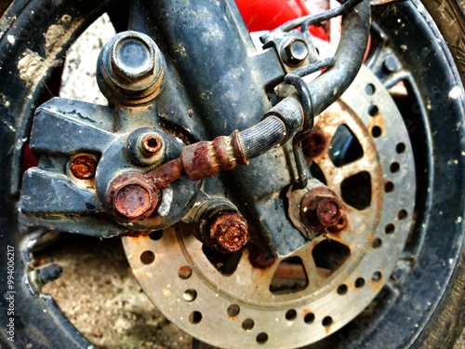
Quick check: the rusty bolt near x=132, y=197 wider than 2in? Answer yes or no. No.
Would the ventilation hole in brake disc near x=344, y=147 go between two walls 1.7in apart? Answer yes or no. Yes.
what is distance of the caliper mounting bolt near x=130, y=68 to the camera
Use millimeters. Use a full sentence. The caliper mounting bolt near x=130, y=68 sits 313mm from the camera.
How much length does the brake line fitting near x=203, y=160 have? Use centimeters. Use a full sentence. The true length of the brake line fitting near x=203, y=160, not its pixel size, is 10.5cm.
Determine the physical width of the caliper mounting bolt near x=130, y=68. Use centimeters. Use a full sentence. In reality, the caliper mounting bolt near x=130, y=68 is 3.4cm wide.
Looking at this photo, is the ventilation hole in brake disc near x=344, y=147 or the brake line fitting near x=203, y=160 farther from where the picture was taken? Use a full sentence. Of the ventilation hole in brake disc near x=344, y=147 and the brake line fitting near x=203, y=160, the more distant from the viewpoint is the ventilation hole in brake disc.
